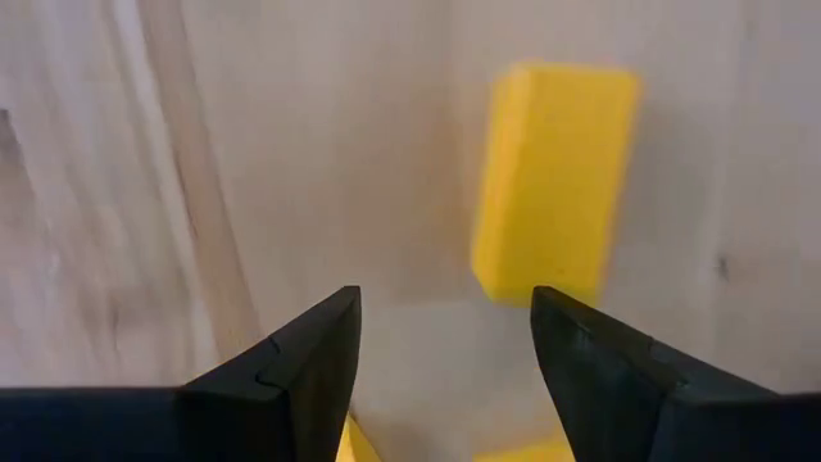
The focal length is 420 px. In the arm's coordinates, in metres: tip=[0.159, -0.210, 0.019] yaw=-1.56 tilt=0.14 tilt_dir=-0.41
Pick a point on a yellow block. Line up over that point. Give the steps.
Yellow block: pixel (553, 180)
Going straight down, the gripper lands at: (438, 271)
Error right in the image ≈ 0.025 m
Error up in the image ≈ 0.033 m
Image right, in the arm's axes = (cos(yaw), sin(yaw)) = (cos(-1.56), sin(-1.56)) = (0.011, -1.000)
Image up, in the arm's axes = (-sin(yaw), cos(yaw)) = (1.000, 0.011)
Move = error right × image right + error up × image up = 0.025 × (0.011, -1.000) + 0.033 × (1.000, 0.011) = (0.033, -0.025) m
Target = tip + move = (0.159, -0.210) + (0.033, -0.025) = (0.192, -0.235) m
Distance to move = √(0.033² + (-0.025)²) = 0.041 m
Lined up to begin with (within 0.02 m)? 0.041 ≥ 0.02, so no
